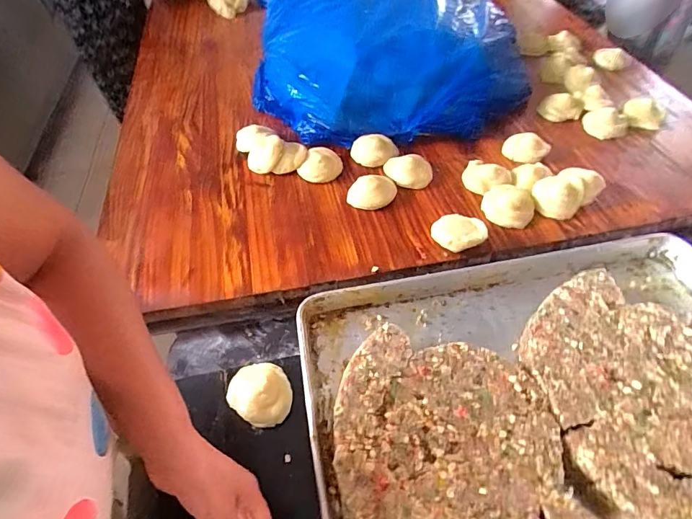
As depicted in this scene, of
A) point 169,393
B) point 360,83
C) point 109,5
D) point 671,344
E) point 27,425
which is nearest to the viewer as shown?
point 27,425

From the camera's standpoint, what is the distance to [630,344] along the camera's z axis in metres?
0.53

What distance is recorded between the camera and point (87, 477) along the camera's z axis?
0.907 feet

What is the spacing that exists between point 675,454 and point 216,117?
37.46 inches

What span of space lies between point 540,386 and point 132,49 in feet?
5.13

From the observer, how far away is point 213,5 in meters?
1.27

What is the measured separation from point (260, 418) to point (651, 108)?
0.99 m

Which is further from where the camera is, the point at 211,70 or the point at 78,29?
the point at 78,29

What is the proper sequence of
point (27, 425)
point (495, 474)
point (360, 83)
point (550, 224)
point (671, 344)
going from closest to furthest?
point (27, 425)
point (495, 474)
point (671, 344)
point (550, 224)
point (360, 83)

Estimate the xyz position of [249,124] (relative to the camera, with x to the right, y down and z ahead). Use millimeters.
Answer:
(-205, -285, 871)

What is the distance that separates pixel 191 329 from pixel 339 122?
19.01 inches

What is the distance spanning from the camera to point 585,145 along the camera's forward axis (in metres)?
0.83

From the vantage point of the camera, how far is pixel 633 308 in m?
0.56

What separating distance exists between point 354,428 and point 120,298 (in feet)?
0.92

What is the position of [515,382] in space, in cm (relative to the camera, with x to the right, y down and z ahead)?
(20.4, 14.9, 50.3)

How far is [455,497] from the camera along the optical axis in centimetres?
42.6

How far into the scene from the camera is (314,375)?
1.853ft

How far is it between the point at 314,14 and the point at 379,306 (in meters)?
0.71

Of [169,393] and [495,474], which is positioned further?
[495,474]

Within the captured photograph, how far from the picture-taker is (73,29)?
133.3cm

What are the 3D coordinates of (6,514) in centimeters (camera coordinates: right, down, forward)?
(-18.3, 13.7, 22.0)

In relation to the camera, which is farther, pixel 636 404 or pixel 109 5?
pixel 109 5

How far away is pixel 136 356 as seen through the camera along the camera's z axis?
34.9 centimetres
